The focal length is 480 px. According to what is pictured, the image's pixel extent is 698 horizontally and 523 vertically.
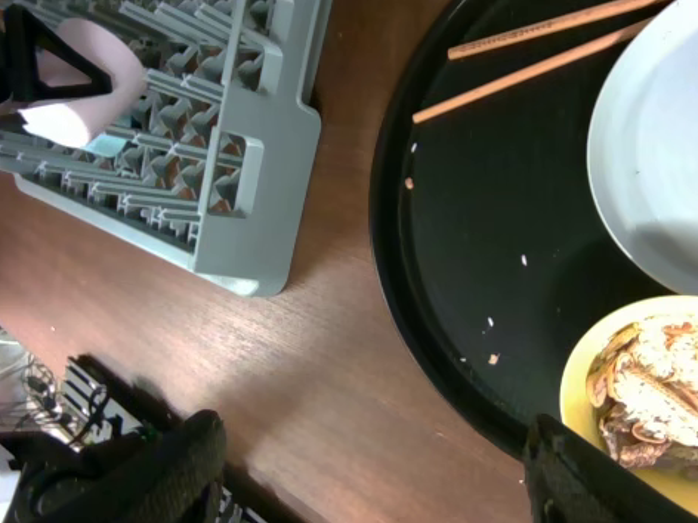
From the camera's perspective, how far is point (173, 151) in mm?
442

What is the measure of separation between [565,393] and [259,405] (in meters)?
0.300

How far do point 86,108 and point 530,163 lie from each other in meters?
0.355

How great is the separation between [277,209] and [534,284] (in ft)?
0.712

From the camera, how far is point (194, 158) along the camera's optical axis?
453 millimetres

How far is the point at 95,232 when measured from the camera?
637mm

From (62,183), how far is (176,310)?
0.848 feet

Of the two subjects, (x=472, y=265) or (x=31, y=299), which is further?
(x=31, y=299)

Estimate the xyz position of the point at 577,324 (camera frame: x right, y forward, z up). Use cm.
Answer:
(14.8, 30.4, -4.1)

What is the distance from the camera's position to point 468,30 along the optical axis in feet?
1.130

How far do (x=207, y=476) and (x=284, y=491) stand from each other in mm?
405

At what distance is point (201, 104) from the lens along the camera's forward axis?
0.498 meters

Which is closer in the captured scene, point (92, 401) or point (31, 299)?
point (92, 401)

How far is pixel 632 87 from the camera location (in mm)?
276

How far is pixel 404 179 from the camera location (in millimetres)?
376

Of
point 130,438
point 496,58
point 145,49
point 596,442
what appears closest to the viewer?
point 596,442

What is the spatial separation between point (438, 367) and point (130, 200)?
1.271 ft

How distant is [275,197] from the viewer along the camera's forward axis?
408mm

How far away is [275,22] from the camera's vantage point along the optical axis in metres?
0.369

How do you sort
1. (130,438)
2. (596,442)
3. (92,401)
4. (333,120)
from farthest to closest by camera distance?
(92,401)
(130,438)
(333,120)
(596,442)

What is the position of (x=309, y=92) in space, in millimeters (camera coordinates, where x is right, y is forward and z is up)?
(-34, 424, 149)

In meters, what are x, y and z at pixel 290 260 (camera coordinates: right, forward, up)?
(-0.053, 0.446, 0.001)

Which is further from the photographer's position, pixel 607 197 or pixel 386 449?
pixel 386 449
